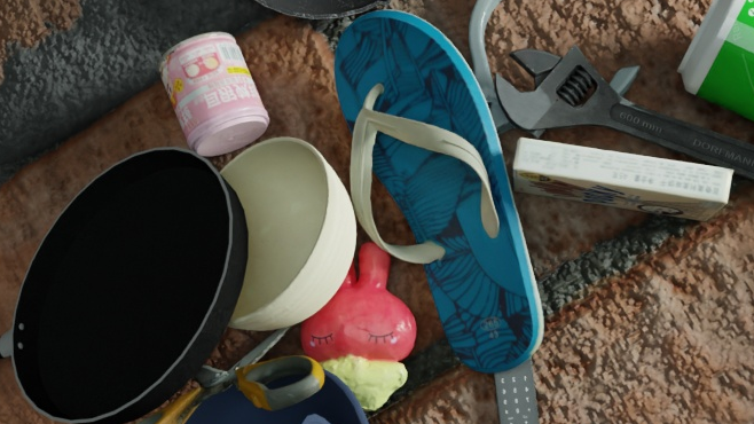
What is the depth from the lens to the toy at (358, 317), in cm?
81.1
